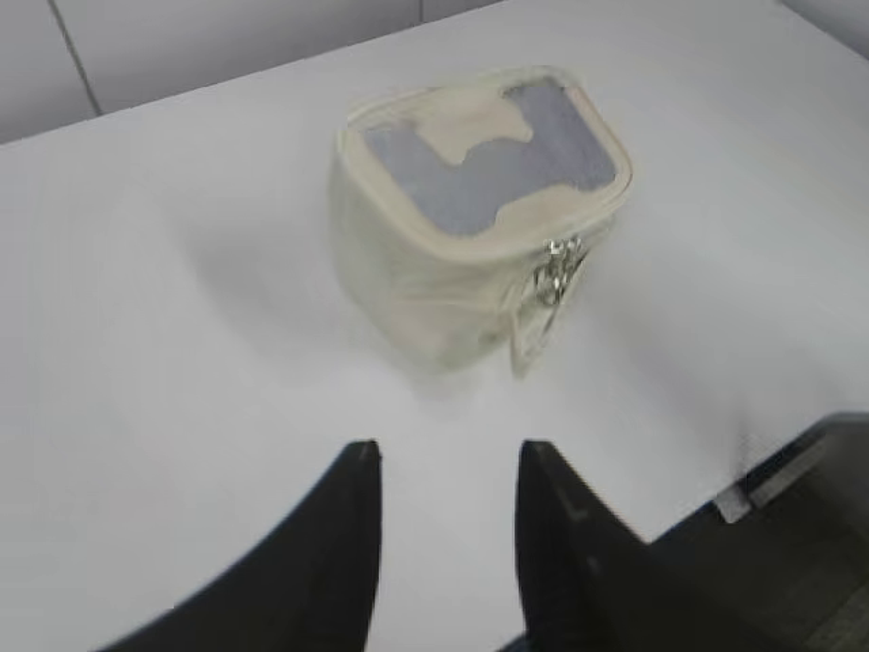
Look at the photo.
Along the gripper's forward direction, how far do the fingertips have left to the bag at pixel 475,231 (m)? ~0.310 m
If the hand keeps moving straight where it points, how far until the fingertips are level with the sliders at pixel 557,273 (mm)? ~343 mm
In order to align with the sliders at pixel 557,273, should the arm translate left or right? right
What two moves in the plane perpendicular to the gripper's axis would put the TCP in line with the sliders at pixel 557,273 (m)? right 0.081 m / down 0.072 m
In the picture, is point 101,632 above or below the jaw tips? below
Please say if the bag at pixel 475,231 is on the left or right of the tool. right
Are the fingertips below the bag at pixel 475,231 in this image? yes
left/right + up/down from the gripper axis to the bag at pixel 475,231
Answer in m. right 0.021 m / down 0.033 m
